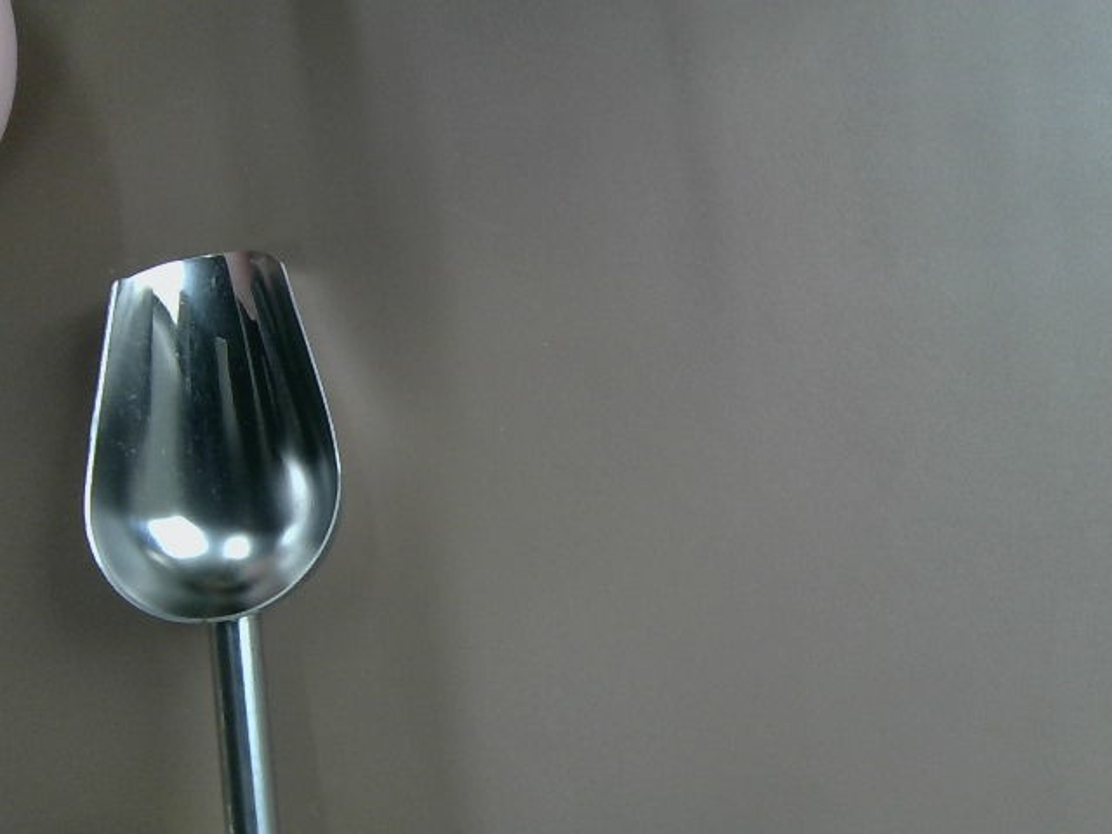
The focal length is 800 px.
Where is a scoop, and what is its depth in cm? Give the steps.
Position in the image: (214, 461)
Edges: (88, 527), (321, 550)
Apparent size = √((321 - 88)² + (550 - 527)²) = 234 px
Real size ≈ 8.6 cm
Depth = focal length · real size / apparent size = 800 · 8.6 / 234 = 29.4 cm
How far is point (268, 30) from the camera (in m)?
0.336
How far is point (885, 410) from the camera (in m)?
0.343
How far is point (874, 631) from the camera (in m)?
0.346
